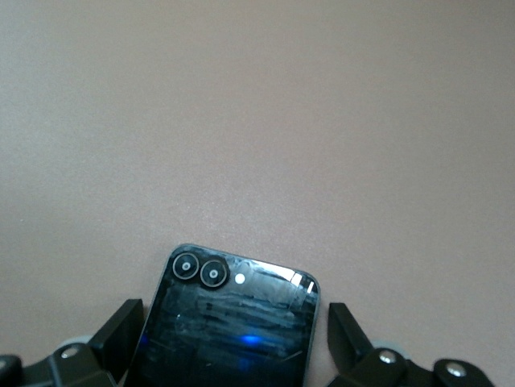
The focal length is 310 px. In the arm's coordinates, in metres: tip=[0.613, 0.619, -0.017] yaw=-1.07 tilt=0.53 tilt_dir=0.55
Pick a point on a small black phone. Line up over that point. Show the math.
Small black phone: at (229, 322)
Going straight down, the gripper lands at: (239, 308)
Error right in the image ≈ -0.002 m
Error up in the image ≈ -0.007 m
Image right, in the arm's axes = (cos(yaw), sin(yaw)) = (cos(-1.07), sin(-1.07)) = (0.480, -0.877)
Image up, in the arm's axes = (-sin(yaw), cos(yaw)) = (0.877, 0.480)
Move = error right * image right + error up * image up = -0.002 * (0.480, -0.877) + (-0.007) * (0.877, 0.480) = (-0.007, -0.002) m
Target = tip + move = (0.613, 0.619) + (-0.007, -0.002) = (0.606, 0.617) m
Distance to move = sqrt((-0.007)^2 + (-0.002)^2) = 0.007 m
Lined up before the move (within 0.02 m)? 0.007 < 0.02, so yes
